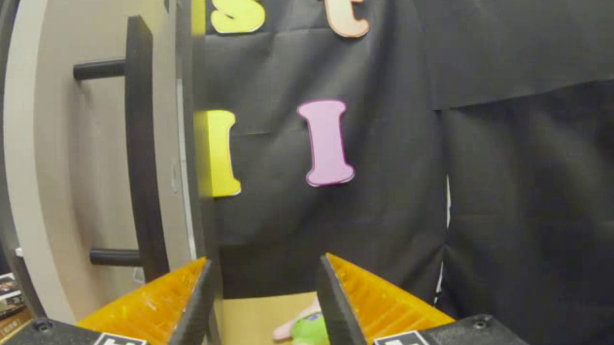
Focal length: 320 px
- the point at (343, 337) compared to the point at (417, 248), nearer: The point at (343, 337)
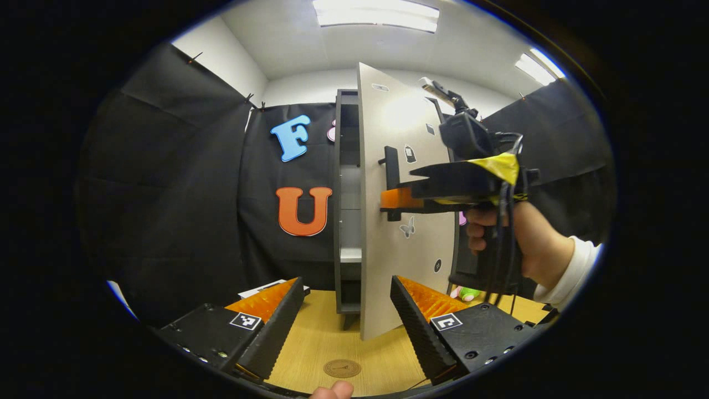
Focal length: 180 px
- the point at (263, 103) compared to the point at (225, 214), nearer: The point at (225, 214)
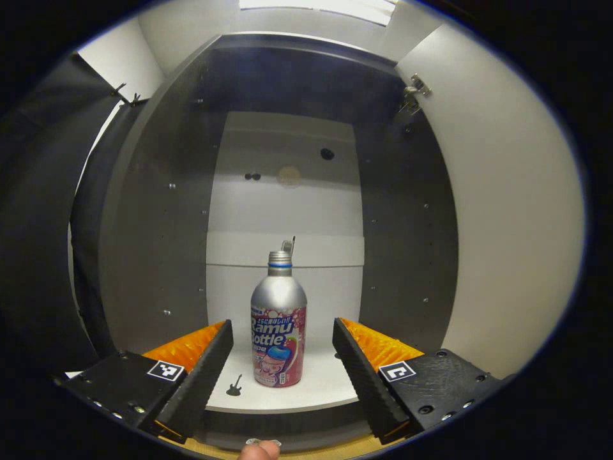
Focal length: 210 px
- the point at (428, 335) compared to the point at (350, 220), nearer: The point at (428, 335)
